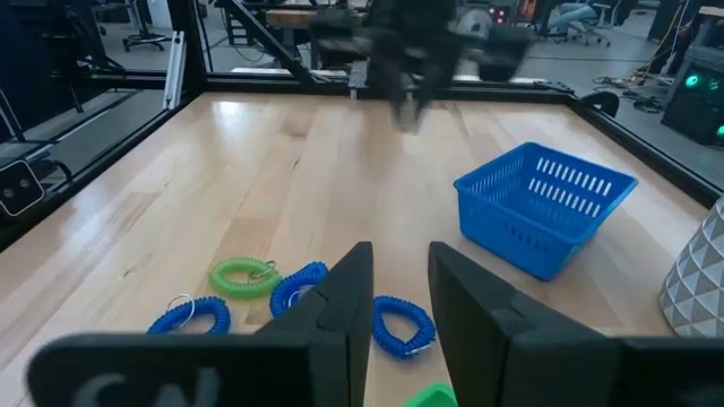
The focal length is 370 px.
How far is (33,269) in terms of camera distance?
0.309m

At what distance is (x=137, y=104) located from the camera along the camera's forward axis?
683 mm

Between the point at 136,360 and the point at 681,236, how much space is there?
1.626 feet

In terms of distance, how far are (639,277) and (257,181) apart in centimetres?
40.8

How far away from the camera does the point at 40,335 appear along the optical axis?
0.254m

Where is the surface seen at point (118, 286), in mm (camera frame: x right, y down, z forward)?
(-196, 67, 295)

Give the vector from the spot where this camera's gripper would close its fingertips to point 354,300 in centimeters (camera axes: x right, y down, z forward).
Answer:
(-1.2, 0.0, -3.8)

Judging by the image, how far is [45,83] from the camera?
74.9 cm

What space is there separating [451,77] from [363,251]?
0.265m

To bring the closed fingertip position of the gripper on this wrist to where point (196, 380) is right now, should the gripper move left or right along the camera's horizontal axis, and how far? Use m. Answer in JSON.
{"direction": "left", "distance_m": 0.026}

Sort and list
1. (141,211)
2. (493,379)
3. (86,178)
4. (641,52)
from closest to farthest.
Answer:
(493,379), (141,211), (86,178), (641,52)

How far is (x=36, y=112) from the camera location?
2.362ft

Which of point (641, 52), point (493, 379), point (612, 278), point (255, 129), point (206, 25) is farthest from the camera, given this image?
point (641, 52)

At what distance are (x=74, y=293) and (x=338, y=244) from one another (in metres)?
0.218

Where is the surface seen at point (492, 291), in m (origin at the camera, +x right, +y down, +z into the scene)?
(0.027, 0.018, 0.075)

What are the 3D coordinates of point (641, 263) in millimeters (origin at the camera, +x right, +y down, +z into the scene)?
(266, 56, 344)

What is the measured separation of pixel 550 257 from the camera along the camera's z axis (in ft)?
0.991

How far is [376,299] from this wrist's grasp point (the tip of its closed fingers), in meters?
0.188

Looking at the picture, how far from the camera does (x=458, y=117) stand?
0.671 metres

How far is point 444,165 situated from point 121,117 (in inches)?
21.59

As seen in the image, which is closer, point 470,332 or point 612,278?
point 470,332

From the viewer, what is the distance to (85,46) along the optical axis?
2.468ft

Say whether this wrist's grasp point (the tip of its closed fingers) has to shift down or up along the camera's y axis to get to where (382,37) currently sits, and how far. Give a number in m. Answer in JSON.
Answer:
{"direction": "up", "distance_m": 0.156}

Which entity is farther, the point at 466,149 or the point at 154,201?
the point at 466,149

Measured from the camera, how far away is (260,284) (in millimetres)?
294

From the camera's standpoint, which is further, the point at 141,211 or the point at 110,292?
the point at 141,211

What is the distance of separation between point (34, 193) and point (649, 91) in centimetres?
385.6
